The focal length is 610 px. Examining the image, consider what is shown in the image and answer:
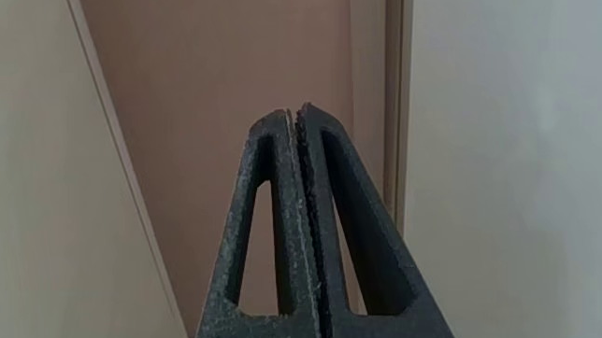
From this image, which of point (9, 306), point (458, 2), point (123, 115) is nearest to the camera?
point (9, 306)

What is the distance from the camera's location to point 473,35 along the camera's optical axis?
0.59 m

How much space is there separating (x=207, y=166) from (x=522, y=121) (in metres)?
0.36

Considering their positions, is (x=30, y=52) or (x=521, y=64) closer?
(x=30, y=52)

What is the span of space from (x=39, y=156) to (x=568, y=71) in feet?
1.62

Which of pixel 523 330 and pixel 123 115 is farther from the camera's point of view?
pixel 523 330

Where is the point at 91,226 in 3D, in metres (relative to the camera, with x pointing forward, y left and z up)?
(0.515, 0.183, -0.050)

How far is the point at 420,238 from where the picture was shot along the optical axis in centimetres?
75.3

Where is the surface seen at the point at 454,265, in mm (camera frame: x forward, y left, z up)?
(778, -188, -119)

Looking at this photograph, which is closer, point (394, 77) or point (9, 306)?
point (9, 306)

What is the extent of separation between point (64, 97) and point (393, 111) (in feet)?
1.11

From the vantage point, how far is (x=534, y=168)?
0.69m

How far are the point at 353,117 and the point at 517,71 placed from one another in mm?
175

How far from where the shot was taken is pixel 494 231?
0.74 m

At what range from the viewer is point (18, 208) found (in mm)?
388

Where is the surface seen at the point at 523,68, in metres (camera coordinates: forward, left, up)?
(0.612, -0.214, 0.098)

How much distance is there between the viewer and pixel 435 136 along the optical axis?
0.66 metres

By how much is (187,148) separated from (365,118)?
213 mm

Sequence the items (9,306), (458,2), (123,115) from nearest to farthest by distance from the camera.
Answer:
(9,306), (458,2), (123,115)

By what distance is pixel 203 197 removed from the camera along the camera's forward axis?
77.2 cm

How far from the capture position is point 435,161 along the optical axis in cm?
68.1

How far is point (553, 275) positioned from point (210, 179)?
44.1 cm

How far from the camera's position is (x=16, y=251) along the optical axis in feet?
1.26
